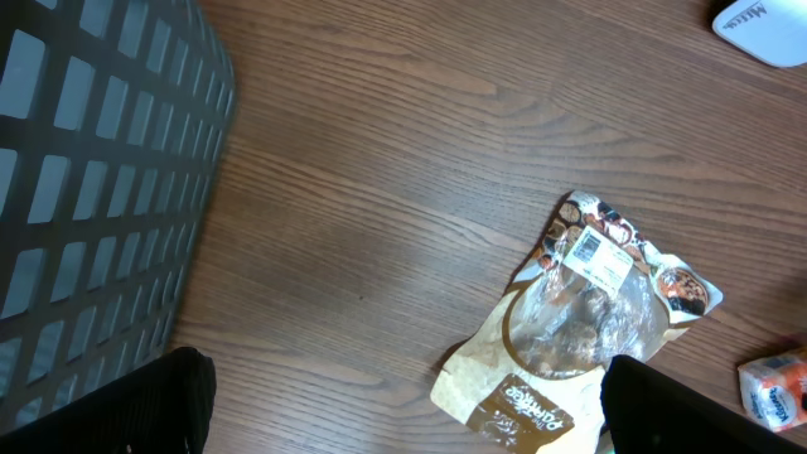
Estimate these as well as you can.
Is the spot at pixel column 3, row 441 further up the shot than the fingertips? no
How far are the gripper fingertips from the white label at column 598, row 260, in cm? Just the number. 29.9
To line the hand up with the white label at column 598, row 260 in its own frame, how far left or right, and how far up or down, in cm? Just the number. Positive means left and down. (-16.3, 10.4)
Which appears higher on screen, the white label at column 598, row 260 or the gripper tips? the white label at column 598, row 260
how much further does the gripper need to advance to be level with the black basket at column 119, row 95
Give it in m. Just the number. 0.119
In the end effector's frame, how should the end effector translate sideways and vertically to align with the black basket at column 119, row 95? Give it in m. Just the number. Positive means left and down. (0.128, -0.046)
